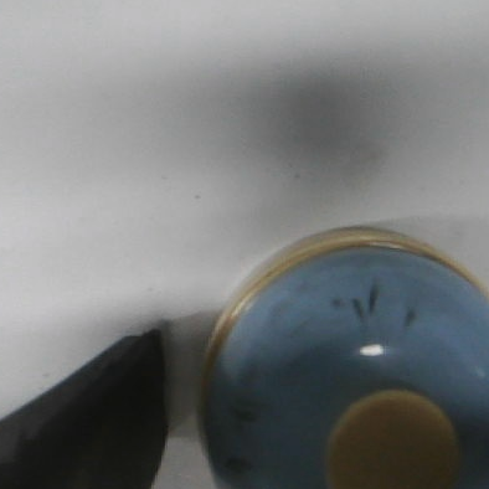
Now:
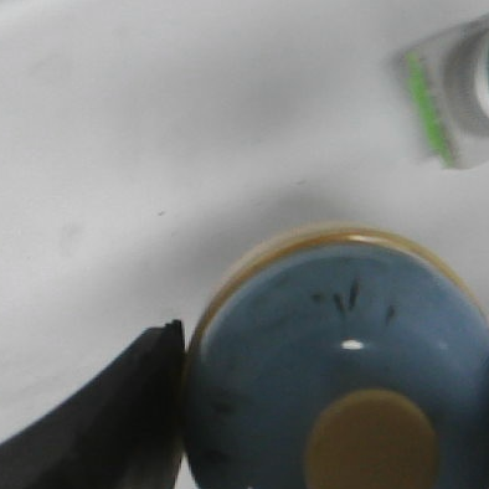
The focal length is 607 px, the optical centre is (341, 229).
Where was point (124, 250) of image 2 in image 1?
[454, 219]
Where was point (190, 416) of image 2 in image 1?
on the gripper
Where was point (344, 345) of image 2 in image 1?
moved
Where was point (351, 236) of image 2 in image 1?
moved
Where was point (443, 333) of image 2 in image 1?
moved
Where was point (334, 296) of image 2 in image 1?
moved
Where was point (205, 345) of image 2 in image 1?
on the gripper
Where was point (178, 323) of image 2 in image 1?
on the gripper
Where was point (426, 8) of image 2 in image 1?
out of view
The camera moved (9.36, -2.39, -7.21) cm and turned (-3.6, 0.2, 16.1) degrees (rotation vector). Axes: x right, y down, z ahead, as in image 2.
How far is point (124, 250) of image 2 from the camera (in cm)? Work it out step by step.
In image 1: (454, 219)
Lens distortion: small
Corrected for the turn = (454, 219) rotated by (3.6, -0.2, -16.1) degrees = (440, 150)
Disparity in x = 440 − 124 = 316 px
Pixels from centre = 440 − 341 = 99 px
Depth = (focal length × move right − pixels from centre × move ahead) ÷ disparity = (607 × 9.36 − 99 × (-7.21)) ÷ 316 = (5681.52 − (-713.79)) ÷ 316 = 6395.31 ÷ 316 = 20.2 cm
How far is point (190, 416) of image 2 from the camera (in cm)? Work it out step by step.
In image 1: it moves with the camera, so can't triangulate
Depth by eye ≈ 9.9 cm
